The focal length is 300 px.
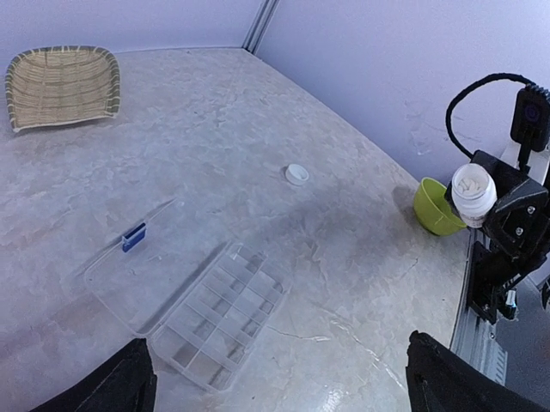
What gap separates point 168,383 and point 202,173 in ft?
0.74

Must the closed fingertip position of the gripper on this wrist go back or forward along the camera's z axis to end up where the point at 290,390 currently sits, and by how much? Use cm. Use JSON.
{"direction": "forward", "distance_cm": 11.8}

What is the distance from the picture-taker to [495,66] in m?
0.46

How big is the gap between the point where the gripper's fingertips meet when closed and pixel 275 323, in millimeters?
165

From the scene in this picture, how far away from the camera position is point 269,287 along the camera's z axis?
0.27 metres

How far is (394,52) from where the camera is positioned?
587mm

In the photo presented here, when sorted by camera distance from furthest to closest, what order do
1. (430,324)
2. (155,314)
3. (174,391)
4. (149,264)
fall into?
(430,324)
(149,264)
(155,314)
(174,391)

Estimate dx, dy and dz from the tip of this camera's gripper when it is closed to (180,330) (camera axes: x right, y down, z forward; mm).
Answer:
(-75, 45, 118)

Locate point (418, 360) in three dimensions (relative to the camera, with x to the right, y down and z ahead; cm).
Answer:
(4.7, 5.1, 8.4)

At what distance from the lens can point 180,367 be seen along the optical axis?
0.631 ft

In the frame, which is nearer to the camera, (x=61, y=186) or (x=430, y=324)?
(x=61, y=186)

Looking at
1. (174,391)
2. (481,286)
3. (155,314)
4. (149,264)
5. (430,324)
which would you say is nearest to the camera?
(174,391)

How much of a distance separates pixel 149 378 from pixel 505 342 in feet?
1.69

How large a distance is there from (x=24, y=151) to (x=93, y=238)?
0.14 m

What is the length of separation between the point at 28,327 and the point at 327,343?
250 mm

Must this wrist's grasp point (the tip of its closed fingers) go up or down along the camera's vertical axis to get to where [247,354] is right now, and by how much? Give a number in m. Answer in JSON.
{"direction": "down", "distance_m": 0.067}

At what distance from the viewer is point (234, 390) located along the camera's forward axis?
0.20m

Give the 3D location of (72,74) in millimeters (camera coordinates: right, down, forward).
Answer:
(-301, -196, 349)

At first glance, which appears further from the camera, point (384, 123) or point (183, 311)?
point (384, 123)

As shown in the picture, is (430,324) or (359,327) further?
(430,324)

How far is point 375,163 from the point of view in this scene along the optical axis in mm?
549

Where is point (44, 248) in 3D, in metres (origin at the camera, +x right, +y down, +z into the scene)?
(-0.193, 0.035, 0.200)

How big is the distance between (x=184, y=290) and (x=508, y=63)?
69.2 centimetres

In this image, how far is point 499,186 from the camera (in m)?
0.22

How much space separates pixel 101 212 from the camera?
0.25 metres

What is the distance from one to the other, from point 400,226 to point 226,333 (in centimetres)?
32.0

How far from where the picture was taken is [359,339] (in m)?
0.27
